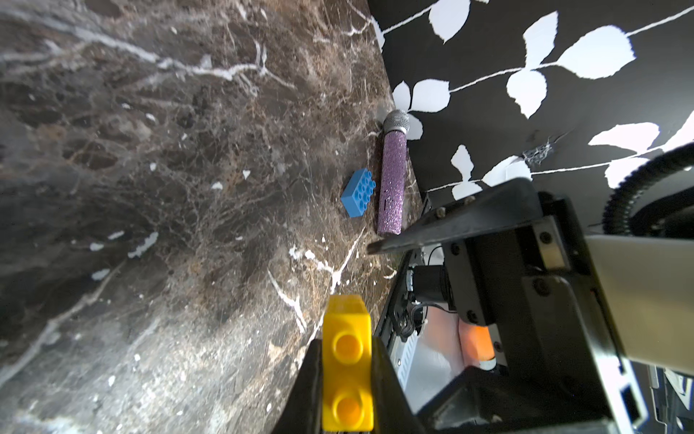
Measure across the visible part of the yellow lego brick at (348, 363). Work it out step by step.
Real size ≈ 1.5 cm
Endpoints: (323, 363), (371, 363)
Apparent size = 371 − 323 = 48 px
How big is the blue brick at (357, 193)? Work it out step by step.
Real size ≈ 6.6 cm
Endpoints: (348, 213), (369, 171)
Apparent size = √((369 − 348)² + (213 − 171)²) = 47 px
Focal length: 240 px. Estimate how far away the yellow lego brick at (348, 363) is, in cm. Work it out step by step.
Depth = focal length × real size ÷ apparent size = 240 × 1.5 ÷ 48 = 7.5 cm
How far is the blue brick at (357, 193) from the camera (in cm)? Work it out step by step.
Depth = focal length × real size ÷ apparent size = 240 × 6.6 ÷ 47 = 33.7 cm
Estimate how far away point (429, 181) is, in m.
0.684
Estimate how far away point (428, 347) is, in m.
0.518
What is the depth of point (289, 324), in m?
0.220
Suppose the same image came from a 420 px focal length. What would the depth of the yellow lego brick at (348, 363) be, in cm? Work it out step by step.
Depth = focal length × real size ÷ apparent size = 420 × 1.5 ÷ 48 = 13.1 cm
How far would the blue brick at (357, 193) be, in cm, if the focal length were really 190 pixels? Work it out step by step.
Depth = focal length × real size ÷ apparent size = 190 × 6.6 ÷ 47 = 26.7 cm
